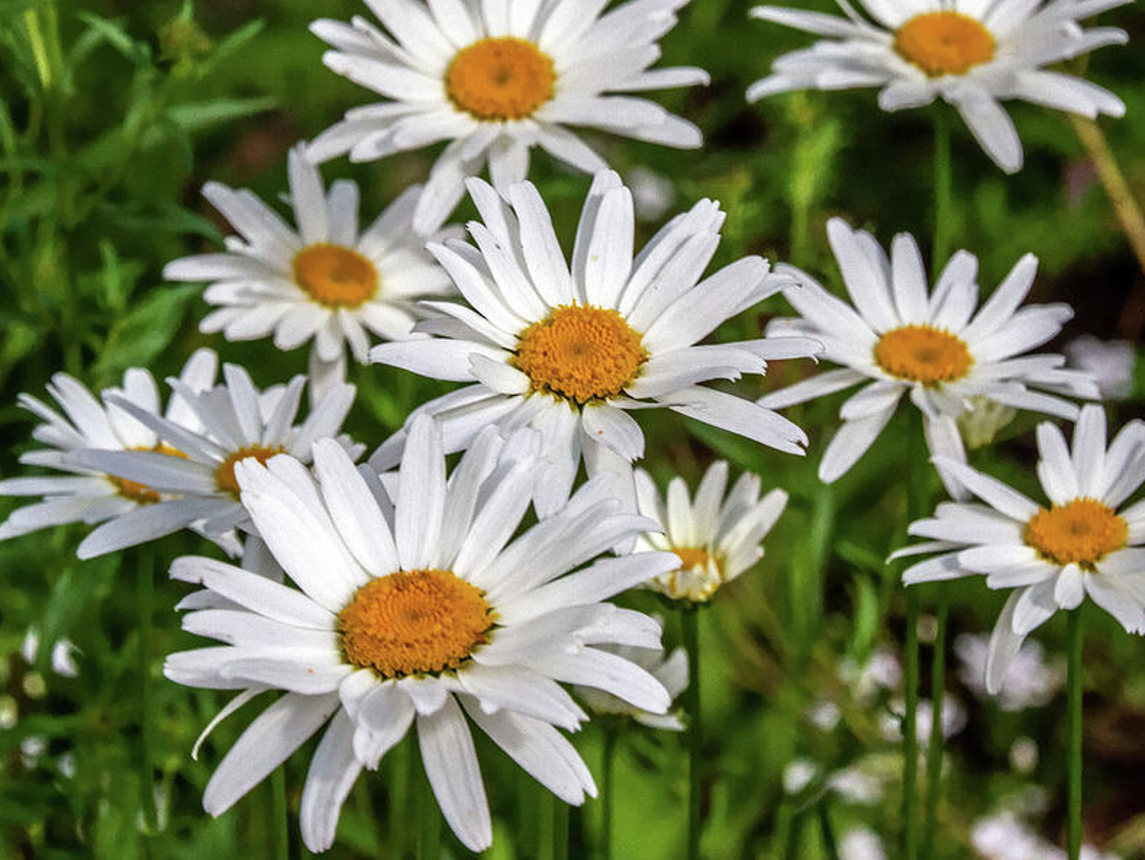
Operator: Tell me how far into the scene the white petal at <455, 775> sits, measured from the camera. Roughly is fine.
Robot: Roughly 10 in
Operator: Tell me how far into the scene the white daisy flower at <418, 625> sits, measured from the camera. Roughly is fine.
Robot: Roughly 11 in
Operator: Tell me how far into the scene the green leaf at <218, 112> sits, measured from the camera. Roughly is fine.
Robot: Roughly 15 in
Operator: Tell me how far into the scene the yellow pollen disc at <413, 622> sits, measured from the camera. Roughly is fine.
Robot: Roughly 11 in
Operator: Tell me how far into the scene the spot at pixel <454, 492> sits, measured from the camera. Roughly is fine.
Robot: Roughly 11 in
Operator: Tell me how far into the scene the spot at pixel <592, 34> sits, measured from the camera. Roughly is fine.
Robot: Roughly 14 in
